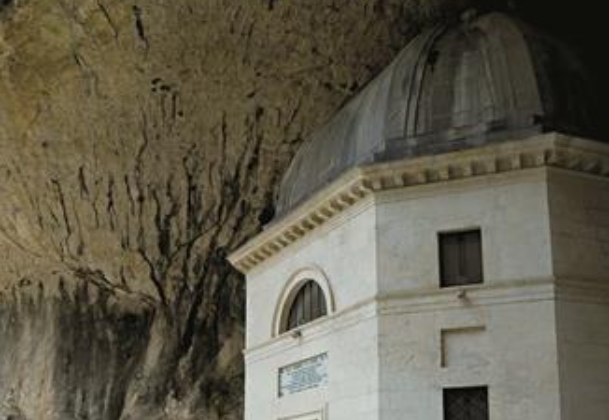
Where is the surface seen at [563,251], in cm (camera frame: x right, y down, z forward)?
(376, 63, 1385)

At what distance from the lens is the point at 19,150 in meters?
20.4

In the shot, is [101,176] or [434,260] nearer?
[434,260]

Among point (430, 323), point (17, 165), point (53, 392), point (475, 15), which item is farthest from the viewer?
point (53, 392)

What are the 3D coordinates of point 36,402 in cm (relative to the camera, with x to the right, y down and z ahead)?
(-774, 557, 2478)

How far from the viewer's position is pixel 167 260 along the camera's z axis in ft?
76.0

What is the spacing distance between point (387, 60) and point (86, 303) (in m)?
11.3

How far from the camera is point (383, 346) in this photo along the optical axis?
554 inches

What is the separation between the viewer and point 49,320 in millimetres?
25217

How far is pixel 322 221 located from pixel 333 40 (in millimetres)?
4686

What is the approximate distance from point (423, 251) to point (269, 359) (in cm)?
487

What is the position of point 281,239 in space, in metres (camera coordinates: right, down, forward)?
(-0.50, 0.60, 17.66)

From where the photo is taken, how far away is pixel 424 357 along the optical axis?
13.9 metres

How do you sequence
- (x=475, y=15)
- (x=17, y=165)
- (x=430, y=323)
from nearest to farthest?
(x=430, y=323), (x=475, y=15), (x=17, y=165)

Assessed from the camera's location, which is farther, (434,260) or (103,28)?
(103,28)

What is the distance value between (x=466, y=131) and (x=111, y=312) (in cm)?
1369

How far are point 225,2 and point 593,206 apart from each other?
313 inches

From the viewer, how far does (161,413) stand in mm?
24024

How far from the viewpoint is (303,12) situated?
1832 centimetres

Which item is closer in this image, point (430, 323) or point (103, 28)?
point (430, 323)

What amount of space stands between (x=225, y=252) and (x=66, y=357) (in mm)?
5896

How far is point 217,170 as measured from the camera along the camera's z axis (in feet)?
71.0

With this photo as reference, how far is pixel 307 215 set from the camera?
16.4 m
